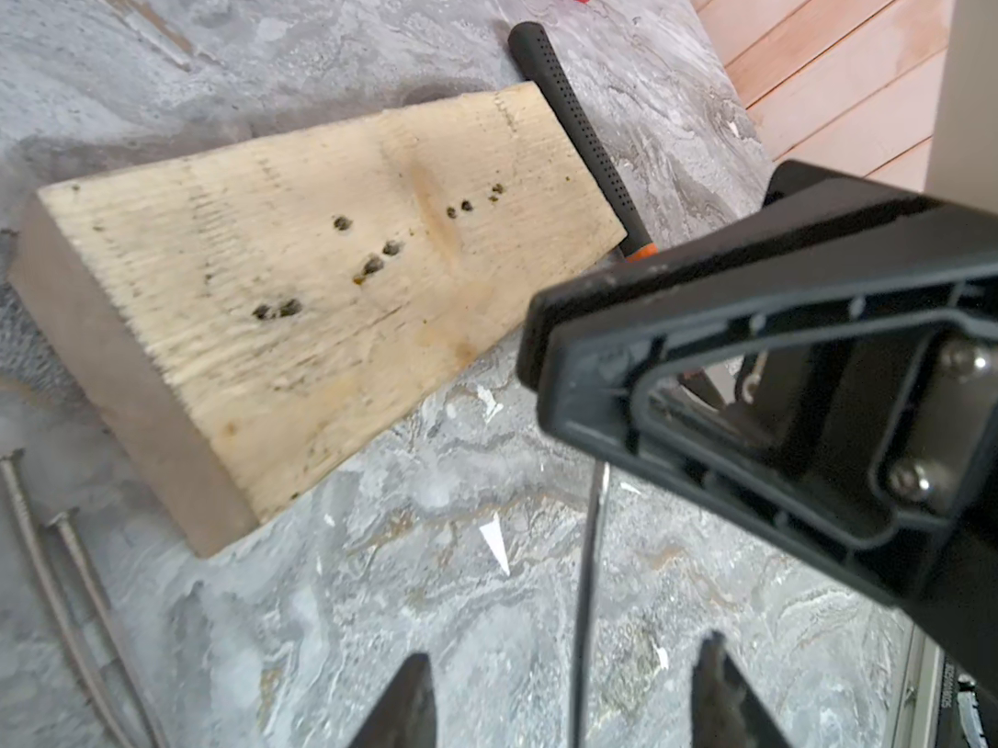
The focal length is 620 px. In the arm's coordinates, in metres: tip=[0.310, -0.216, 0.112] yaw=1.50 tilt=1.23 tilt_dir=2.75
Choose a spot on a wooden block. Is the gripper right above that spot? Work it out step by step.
Wooden block: at (246, 355)
Going straight down, the gripper lands at: (299, 723)
Gap right in the picture ~ -0.046 m
Gap up in the picture ~ 0.061 m
Picture right, in the arm's axes = (cos(yaw), sin(yaw)) = (cos(1.50), sin(1.50)) = (0.071, 0.997)
Picture up, in the arm's axes = (-sin(yaw), cos(yaw)) = (-0.997, 0.071)
Move = gap right * picture right + gap up * picture up = -0.046 * (0.071, 0.997) + 0.061 * (-0.997, 0.071) = (-0.064, -0.042) m
Goal = tip + move = (0.310, -0.216) + (-0.064, -0.042) = (0.246, -0.258) m
Length of the move = sqrt((-0.064)**2 + (-0.042)**2) = 0.077 m
Lined up (within 0.02 m)? 0.077 >= 0.02, so no
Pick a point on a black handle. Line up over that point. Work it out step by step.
Black handle: at (528, 44)
Going straight down, the gripper lands at: (299, 723)
Gap right in the picture ~ 0.039 m
Gap up in the picture ~ 0.298 m
Picture right, in the arm's axes = (cos(yaw), sin(yaw)) = (cos(1.50), sin(1.50)) = (0.071, 0.997)
Picture up, in the arm's axes = (-sin(yaw), cos(yaw)) = (-0.997, 0.071)
Move = gap right * picture right + gap up * picture up = 0.039 * (0.071, 0.997) + 0.298 * (-0.997, 0.071) = (-0.294, 0.060) m
Goal = tip + move = (0.310, -0.216) + (-0.294, 0.060) = (0.016, -0.156) m
Length of the move = sqrt((-0.294)**2 + 0.060**2) = 0.300 m
Lined up before the move (within 0.02 m)? 0.300 >= 0.02, so no
